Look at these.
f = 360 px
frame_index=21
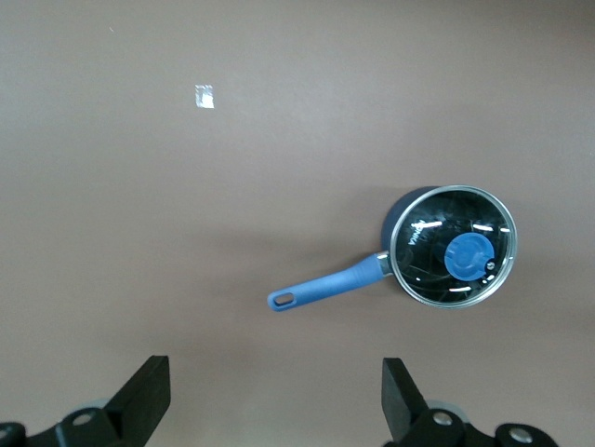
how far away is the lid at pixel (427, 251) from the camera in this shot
Roughly 47.4 cm from the viewpoint.
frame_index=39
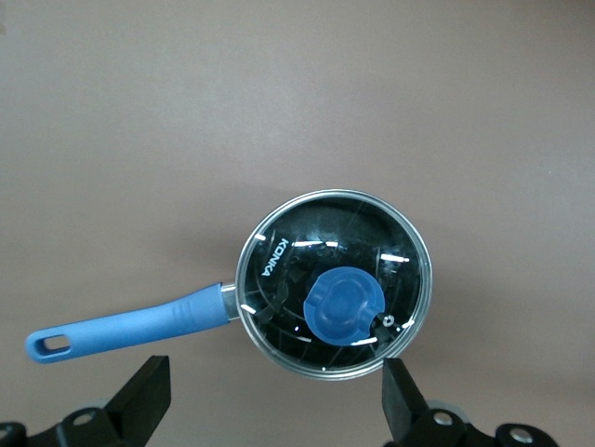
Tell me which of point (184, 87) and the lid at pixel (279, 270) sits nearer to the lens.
The lid at pixel (279, 270), it seems.
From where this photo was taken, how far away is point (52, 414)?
About 40.7 cm.
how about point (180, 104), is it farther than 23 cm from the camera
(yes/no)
Yes.
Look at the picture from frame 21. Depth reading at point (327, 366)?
60.7 cm or so.
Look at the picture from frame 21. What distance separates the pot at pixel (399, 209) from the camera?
50.0 cm.
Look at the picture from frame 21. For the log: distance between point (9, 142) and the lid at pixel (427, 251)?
That's roughly 63.7 cm.
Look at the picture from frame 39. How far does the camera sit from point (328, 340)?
Looks like 26.7 cm.
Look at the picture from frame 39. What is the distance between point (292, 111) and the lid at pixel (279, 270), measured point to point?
roughly 17.5 cm
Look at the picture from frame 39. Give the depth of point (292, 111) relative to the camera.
Maybe 37.5 cm.
